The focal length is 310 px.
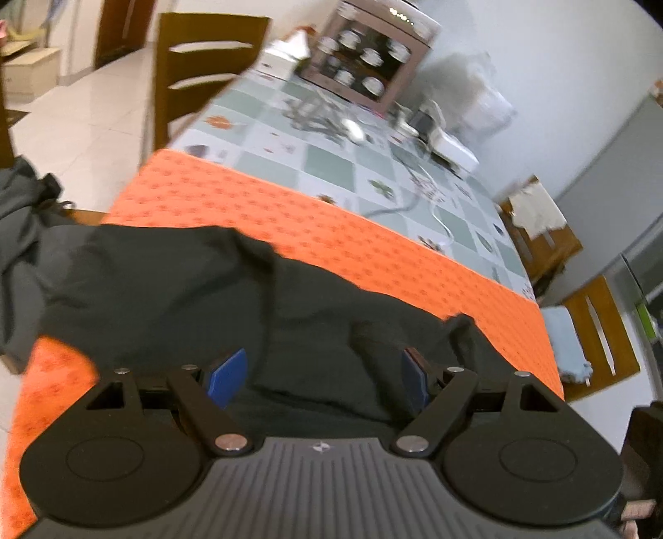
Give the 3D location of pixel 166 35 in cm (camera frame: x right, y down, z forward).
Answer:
(-37.9, -58.5, 49.8)

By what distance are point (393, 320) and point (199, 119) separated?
43.2 centimetres

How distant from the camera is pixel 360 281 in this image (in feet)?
1.262

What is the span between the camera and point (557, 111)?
2.916ft

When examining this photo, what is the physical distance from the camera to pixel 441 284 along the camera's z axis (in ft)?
1.512

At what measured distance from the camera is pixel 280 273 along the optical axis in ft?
0.949

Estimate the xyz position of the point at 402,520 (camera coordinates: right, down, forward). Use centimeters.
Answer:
(1.3, 4.0, 3.8)

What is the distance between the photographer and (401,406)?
27.7 centimetres

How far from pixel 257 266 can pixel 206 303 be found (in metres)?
0.063

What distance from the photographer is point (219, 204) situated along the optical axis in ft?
1.159

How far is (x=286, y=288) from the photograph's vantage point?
0.956 feet

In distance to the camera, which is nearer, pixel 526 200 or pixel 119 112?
pixel 526 200

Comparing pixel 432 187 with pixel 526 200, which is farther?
pixel 526 200

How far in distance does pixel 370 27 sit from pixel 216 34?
0.431 meters

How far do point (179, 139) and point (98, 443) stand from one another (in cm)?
45.3

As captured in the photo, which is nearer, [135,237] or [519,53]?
[135,237]

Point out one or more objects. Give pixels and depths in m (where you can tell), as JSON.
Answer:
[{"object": "black garment", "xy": [174, 282], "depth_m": 0.256}, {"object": "white mouse", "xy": [354, 129], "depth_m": 0.613}, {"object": "white box", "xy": [452, 149], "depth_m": 0.751}, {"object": "orange cloth", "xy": [332, 232], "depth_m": 0.409}, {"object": "checked tablecloth", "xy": [332, 166], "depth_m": 0.521}, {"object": "grey garment", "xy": [17, 207]}]

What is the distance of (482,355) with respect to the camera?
1.236ft
